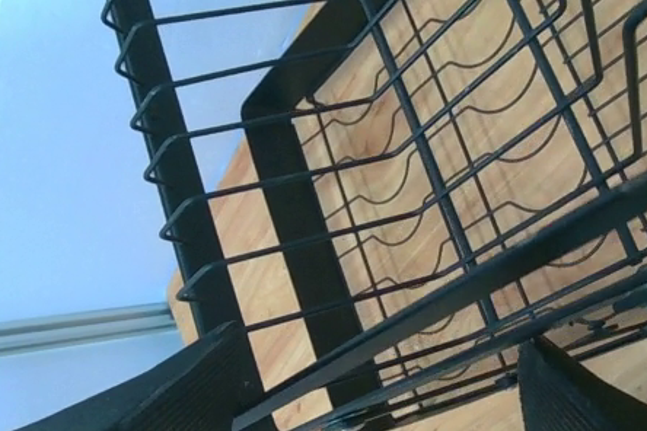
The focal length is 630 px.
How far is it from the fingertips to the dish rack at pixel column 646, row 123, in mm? 260 millimeters
